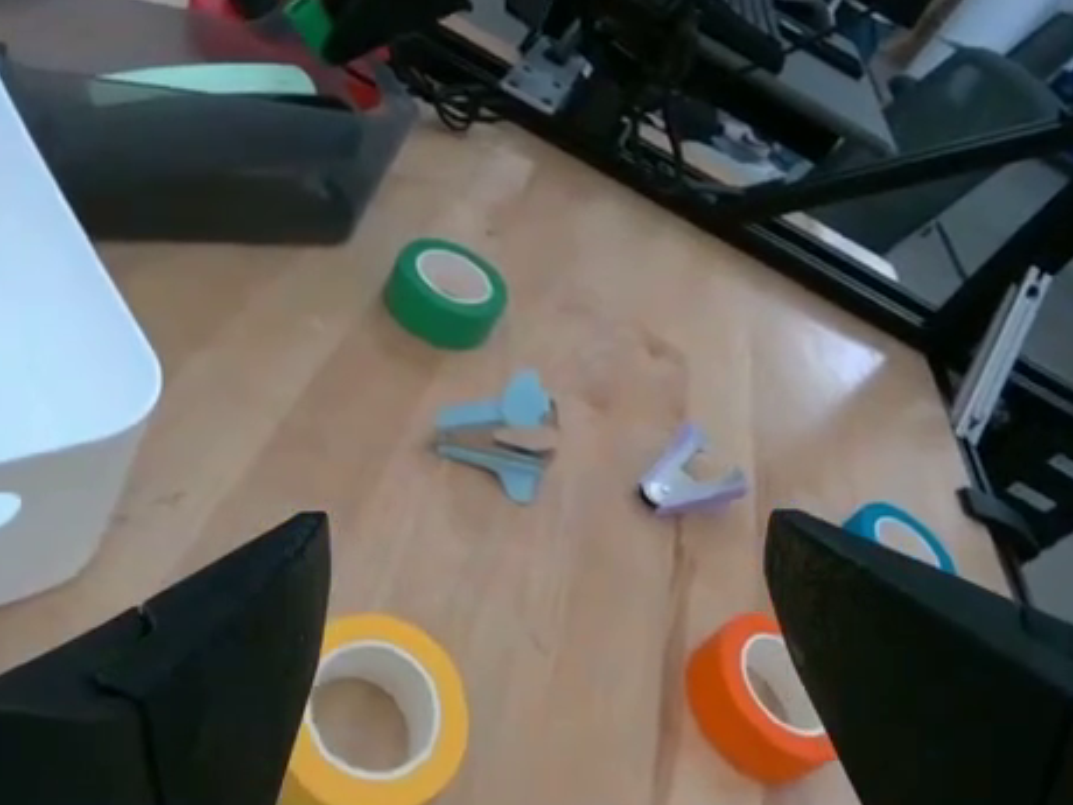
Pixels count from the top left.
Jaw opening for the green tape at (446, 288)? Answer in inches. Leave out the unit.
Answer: 2.3
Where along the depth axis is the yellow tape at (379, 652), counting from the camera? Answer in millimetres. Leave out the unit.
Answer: 240
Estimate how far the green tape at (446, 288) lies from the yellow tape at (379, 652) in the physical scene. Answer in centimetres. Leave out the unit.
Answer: 20.5
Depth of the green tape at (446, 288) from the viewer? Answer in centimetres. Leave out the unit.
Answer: 38.9
